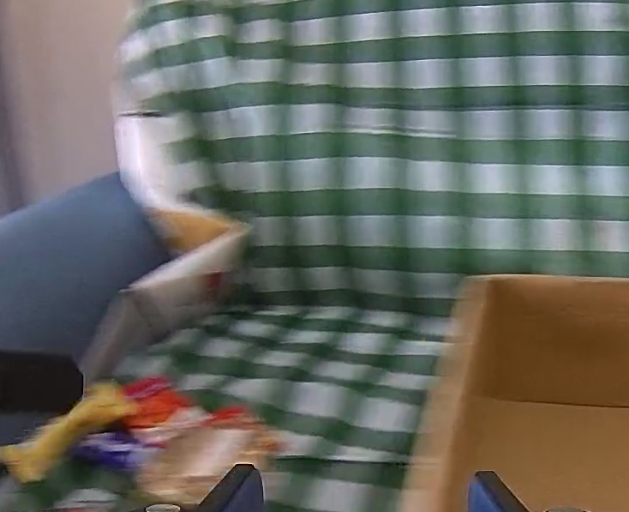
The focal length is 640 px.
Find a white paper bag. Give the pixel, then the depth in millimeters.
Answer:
(193, 272), 605 millimeters

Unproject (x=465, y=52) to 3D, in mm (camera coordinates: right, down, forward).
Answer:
(155, -217, 641)

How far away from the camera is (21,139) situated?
105.8 centimetres

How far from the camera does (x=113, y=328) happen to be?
567 millimetres

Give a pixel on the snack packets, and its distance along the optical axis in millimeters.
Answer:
(150, 430), 522 millimeters

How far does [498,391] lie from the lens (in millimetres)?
462

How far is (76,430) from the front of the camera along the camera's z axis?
49.6cm

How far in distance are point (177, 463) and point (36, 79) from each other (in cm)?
83.2

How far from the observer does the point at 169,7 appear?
2.310 ft

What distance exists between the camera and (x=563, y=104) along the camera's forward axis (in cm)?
61.5

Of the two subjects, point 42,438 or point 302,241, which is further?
point 302,241

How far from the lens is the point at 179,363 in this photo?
0.638 metres

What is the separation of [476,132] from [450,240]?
0.121 metres

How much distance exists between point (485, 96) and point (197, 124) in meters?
0.311

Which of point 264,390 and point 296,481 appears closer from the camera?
point 296,481

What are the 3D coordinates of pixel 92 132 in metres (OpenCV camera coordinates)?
(-0.368, -0.210, 1.009)

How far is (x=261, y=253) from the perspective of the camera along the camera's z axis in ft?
2.303

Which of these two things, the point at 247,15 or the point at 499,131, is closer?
the point at 499,131

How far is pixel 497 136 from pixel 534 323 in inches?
10.59
